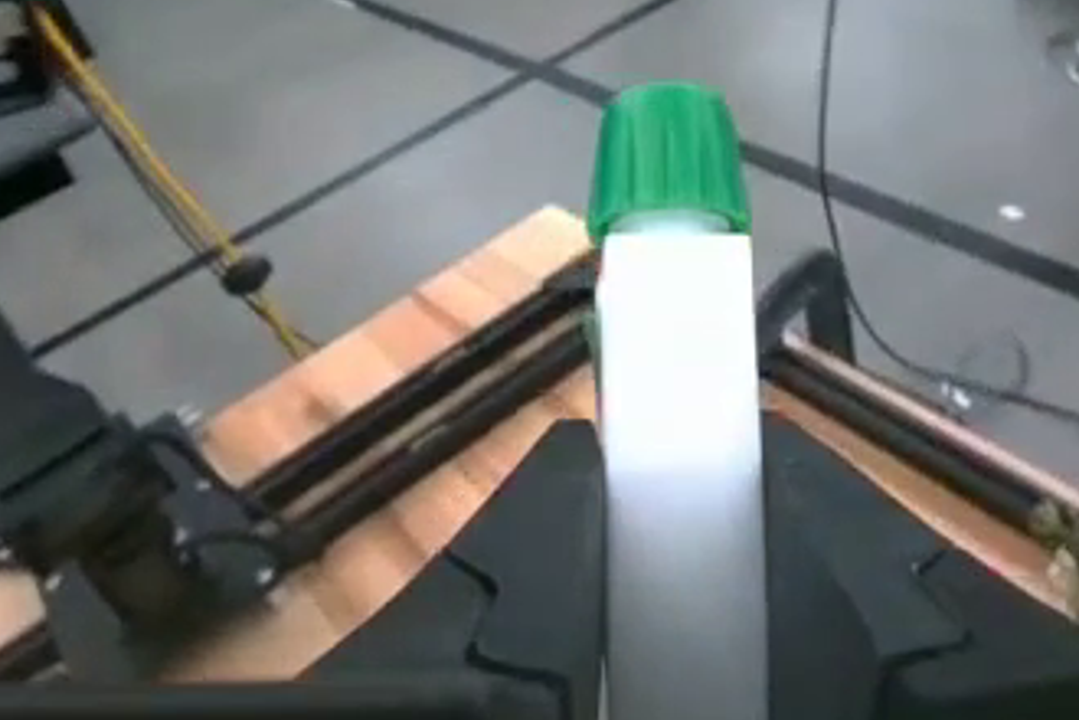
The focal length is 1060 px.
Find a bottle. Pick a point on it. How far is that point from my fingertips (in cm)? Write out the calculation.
Where the fingertips would meet: at (662, 464), depth: about 10.9 cm
Bottle: at (675, 338), depth: about 9.6 cm
Ahead = object depth - fingertip depth = 9.6 - 10.9 = -1.3 cm
Right of the fingertips: about 0.0 cm
Down from the fingertips: about -1.4 cm
Straight-line distance = sqrt(ahead^2 + right^2 + down^2) = sqrt((-1.3)^2 + 0.0^2 + (-1.4)^2) = 1.9 cm
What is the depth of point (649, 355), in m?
0.096
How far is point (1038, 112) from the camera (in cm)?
233.9
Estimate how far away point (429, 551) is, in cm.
62.8
